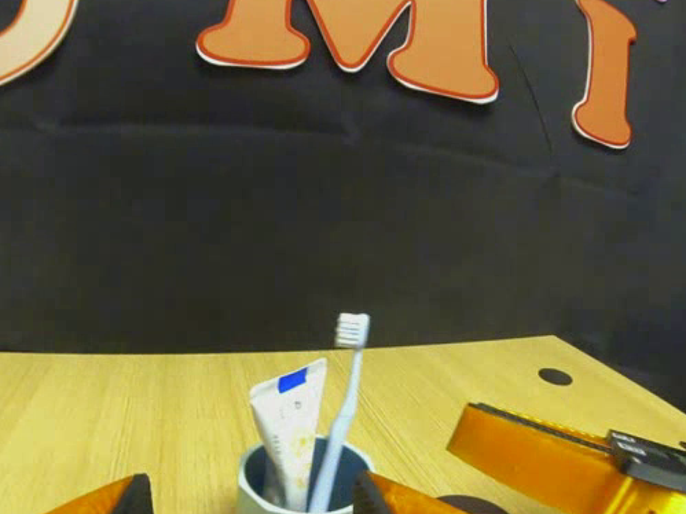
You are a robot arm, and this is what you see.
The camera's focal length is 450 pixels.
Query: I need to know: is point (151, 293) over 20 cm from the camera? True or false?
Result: True.
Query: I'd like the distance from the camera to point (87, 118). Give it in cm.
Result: Approx. 41.8 cm.
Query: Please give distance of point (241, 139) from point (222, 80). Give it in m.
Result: Approx. 0.084 m.
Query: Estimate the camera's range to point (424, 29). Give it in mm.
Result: Approx. 494 mm.
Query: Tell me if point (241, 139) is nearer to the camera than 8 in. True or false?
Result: False.
